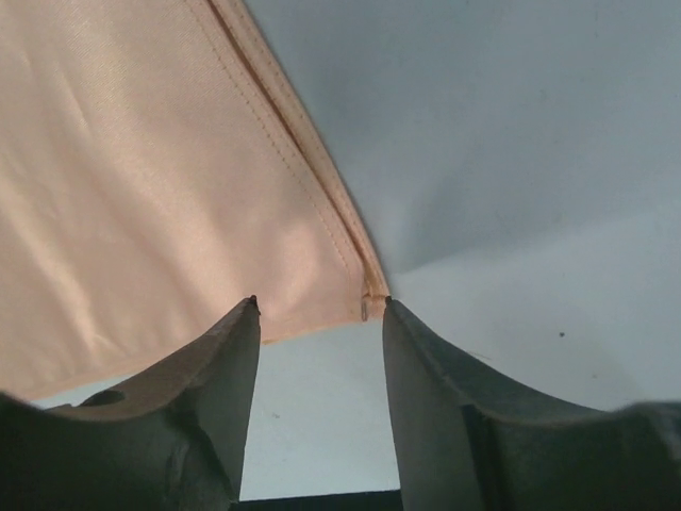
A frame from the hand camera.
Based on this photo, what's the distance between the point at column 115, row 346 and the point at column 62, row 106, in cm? 14.1
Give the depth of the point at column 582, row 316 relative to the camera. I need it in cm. 14.7
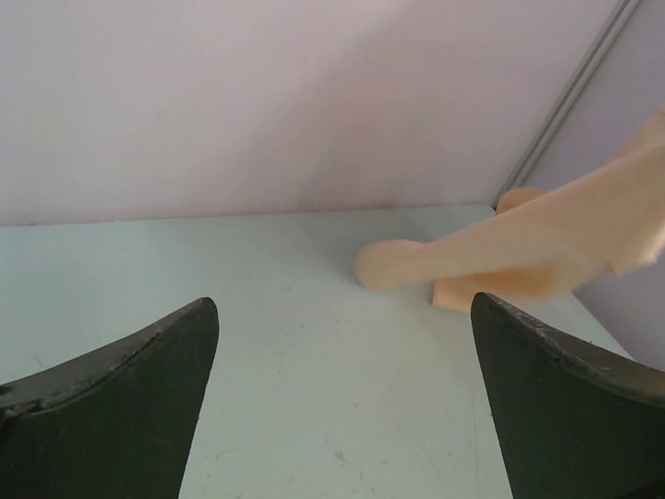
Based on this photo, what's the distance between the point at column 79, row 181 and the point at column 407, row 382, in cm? 53.9
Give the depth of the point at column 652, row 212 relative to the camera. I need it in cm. 31.3
